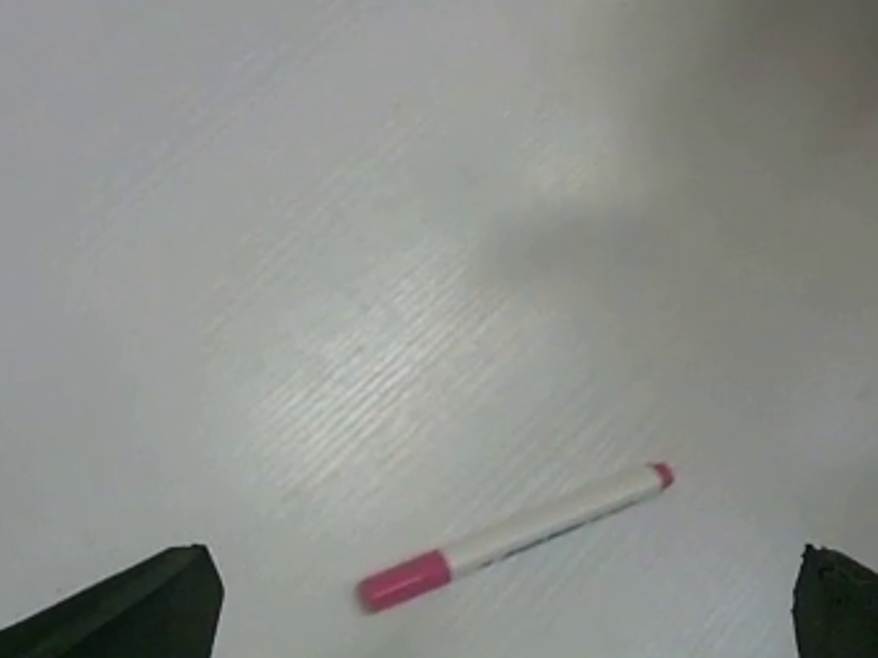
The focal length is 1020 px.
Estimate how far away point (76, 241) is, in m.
0.33
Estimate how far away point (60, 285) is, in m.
0.33
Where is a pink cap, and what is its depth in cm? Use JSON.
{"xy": [419, 574], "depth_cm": 35.7}
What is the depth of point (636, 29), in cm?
40.2
